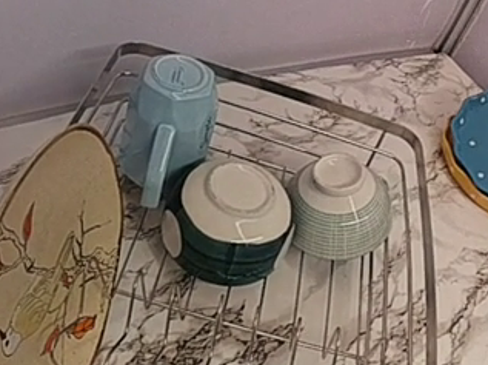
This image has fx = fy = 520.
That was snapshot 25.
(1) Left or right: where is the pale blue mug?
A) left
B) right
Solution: A
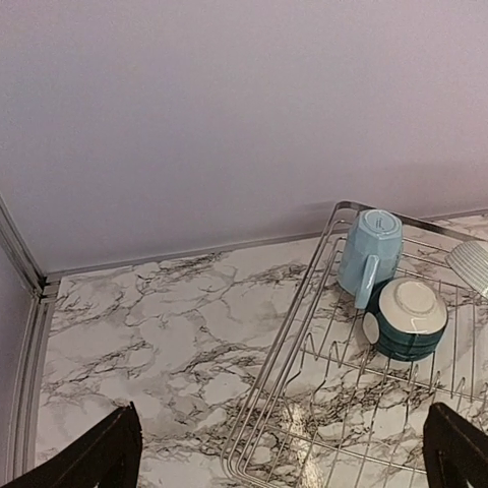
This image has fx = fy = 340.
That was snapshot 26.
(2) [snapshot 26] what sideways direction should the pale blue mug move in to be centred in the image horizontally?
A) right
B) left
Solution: B
